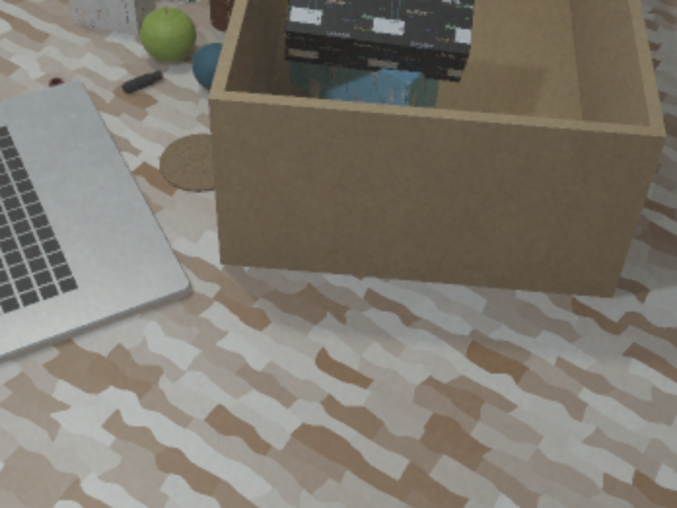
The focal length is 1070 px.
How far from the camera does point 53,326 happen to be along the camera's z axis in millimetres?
1024

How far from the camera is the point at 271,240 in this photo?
1.063m

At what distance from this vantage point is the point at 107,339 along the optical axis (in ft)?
3.378

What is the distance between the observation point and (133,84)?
126.1 cm

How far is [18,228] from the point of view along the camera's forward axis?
1103mm

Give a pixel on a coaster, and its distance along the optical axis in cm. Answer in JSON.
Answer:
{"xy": [189, 164], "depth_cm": 118.7}

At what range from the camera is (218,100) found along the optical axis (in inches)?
36.71

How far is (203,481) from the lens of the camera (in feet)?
3.062
